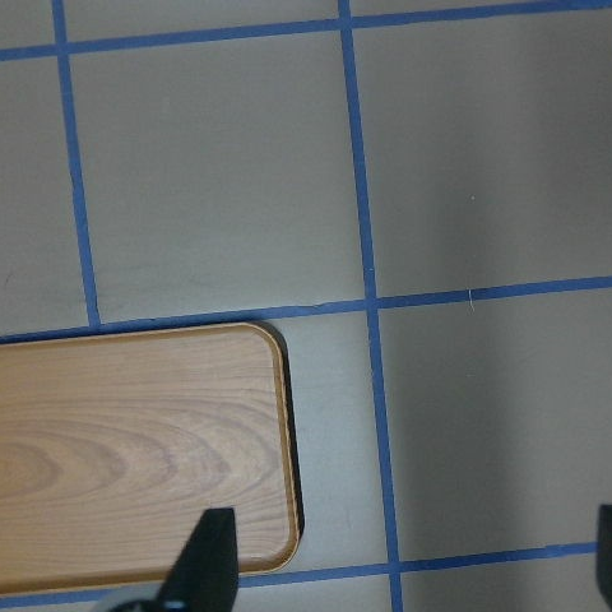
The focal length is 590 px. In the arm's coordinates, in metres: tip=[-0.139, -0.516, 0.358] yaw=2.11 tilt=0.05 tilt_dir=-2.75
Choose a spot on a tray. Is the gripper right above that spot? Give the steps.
Tray: at (98, 443)
Spot straight below the gripper: (378, 350)
Error right in the image ≈ -0.247 m
Error up in the image ≈ -0.080 m
Image right, in the arm's axes = (cos(yaw), sin(yaw)) = (cos(2.11), sin(2.11)) = (-0.513, 0.858)
Image up, in the arm's axes = (-sin(yaw), cos(yaw)) = (-0.858, -0.513)
Move = error right · image right + error up · image up = -0.247 · (-0.513, 0.858) + (-0.080) · (-0.858, -0.513) = (0.195, -0.171) m
Goal = tip + move = (-0.139, -0.516) + (0.195, -0.171) = (0.056, -0.687) m
Distance to move = √(0.195² + (-0.171)²) = 0.259 m
Lined up (within 0.02 m)? 0.259 ≥ 0.02, so no
